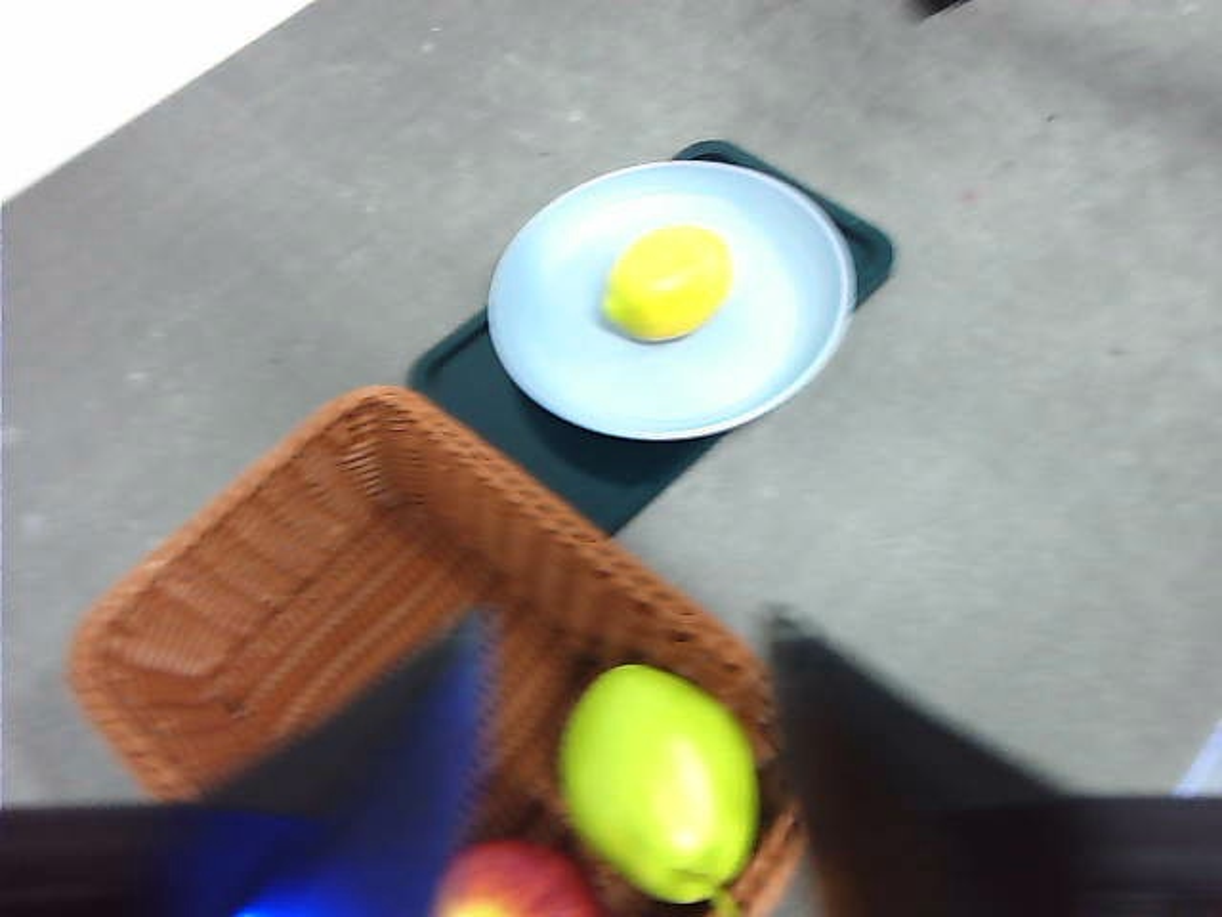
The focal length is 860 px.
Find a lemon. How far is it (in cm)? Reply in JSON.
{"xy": [667, 281], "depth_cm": 46.1}
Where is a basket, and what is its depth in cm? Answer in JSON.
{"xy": [251, 612], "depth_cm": 43.1}
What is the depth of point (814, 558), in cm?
42.8
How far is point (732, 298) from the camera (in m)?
0.509
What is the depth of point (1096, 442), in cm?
44.2
